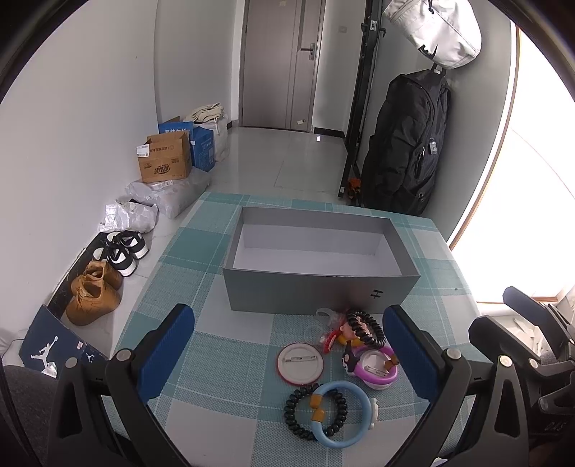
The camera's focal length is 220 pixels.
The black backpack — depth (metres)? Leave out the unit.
0.437

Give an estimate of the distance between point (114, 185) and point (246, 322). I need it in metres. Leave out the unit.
1.072

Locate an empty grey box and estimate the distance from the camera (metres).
(319, 251), 0.285 meters

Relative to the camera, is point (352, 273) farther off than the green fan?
Not visible.

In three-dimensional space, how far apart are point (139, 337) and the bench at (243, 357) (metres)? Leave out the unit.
Not in this picture.

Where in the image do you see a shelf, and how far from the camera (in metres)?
Shelf not found.

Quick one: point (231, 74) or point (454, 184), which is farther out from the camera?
point (231, 74)

